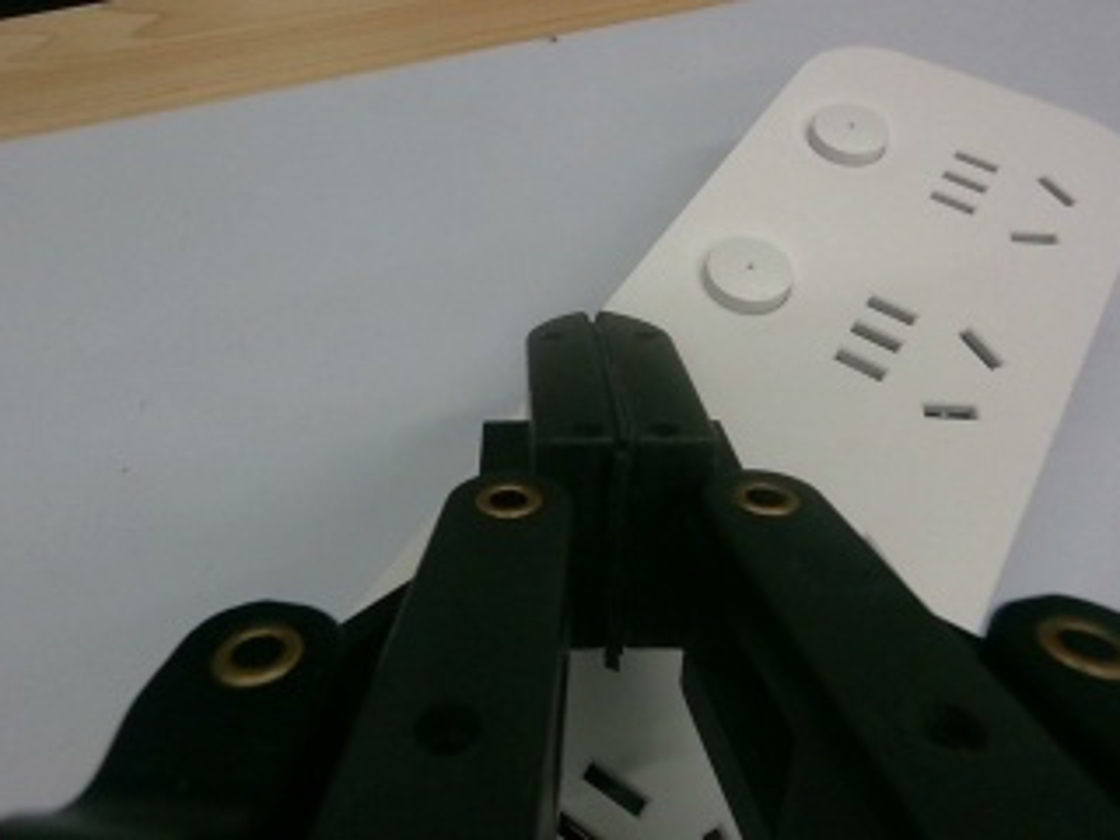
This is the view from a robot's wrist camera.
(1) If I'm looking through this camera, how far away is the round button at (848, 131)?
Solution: About 14.0cm
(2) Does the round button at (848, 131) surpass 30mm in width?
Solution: No
